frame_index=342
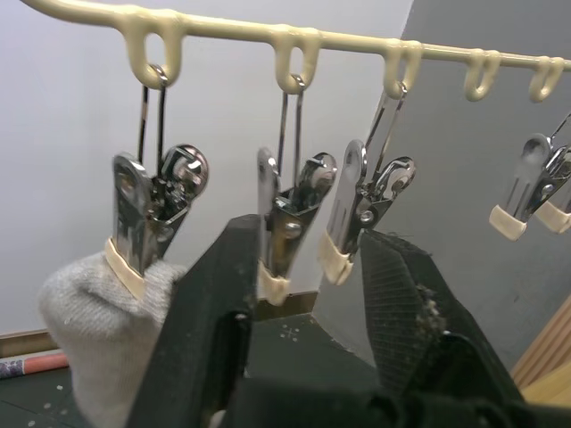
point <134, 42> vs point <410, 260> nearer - Point <410, 260>
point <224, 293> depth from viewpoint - 0.067m
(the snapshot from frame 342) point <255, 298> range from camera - 0.069m
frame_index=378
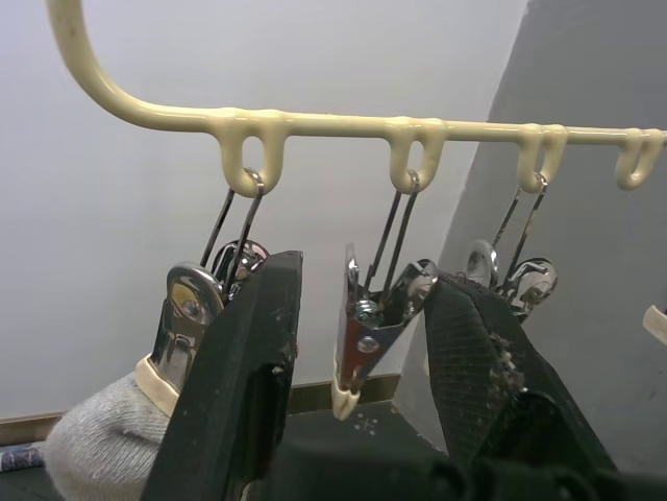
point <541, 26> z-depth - 0.636m
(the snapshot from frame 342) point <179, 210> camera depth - 0.139m
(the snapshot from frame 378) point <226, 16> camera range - 0.502m
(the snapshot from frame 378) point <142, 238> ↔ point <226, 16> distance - 0.334m
